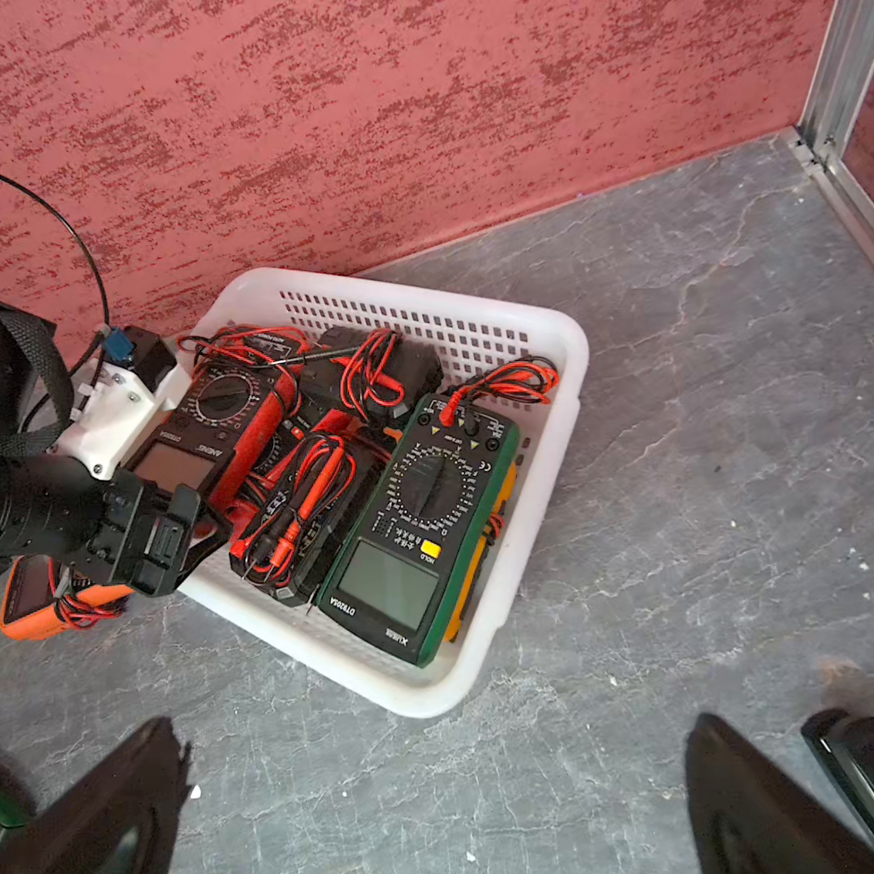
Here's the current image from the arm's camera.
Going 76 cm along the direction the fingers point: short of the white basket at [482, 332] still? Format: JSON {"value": false}
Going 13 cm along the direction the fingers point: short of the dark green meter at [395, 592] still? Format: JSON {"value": true}
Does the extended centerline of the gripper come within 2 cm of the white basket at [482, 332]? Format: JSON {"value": false}
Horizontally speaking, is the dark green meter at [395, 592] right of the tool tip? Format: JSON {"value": false}
